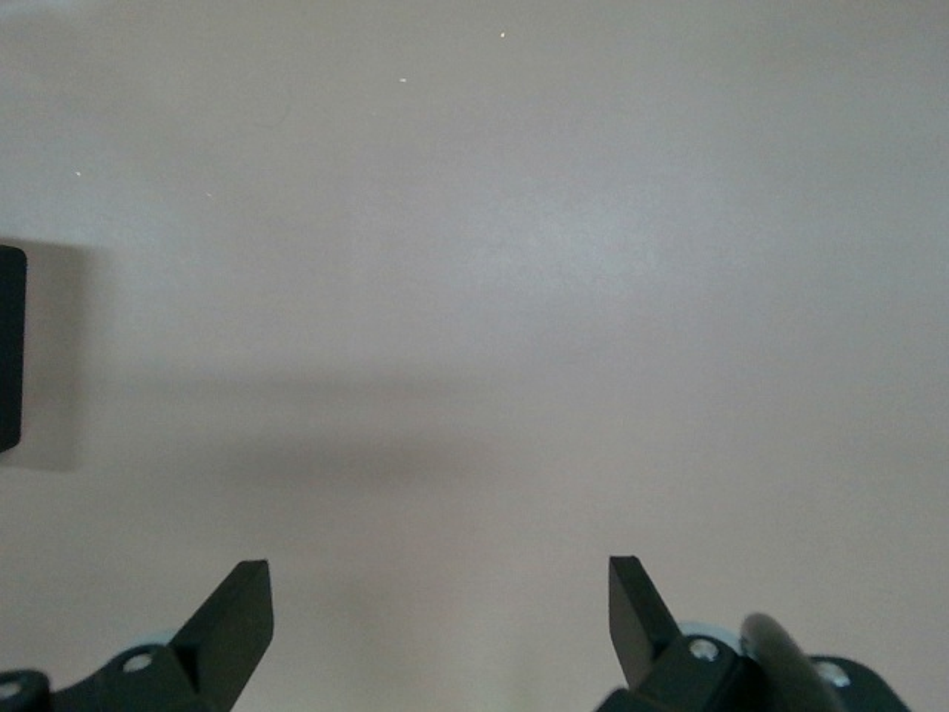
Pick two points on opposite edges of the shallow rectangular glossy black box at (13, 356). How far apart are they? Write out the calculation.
Real span ~ 21.7 cm
Opposite edges: (13, 248), (13, 445)
Span in the image = 445 - 248 = 197 px
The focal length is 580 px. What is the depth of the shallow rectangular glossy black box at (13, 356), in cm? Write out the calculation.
Distance from the camera = focal length * real span / span in the image = 580 * 21.7 / 197 = 63.9 cm
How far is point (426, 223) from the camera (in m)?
0.62
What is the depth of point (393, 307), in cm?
62.7
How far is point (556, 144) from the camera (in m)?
0.61
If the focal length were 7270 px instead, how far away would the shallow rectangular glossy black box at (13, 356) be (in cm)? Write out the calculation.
Distance from the camera = focal length * real span / span in the image = 7270 * 21.7 / 197 = 800.8 cm
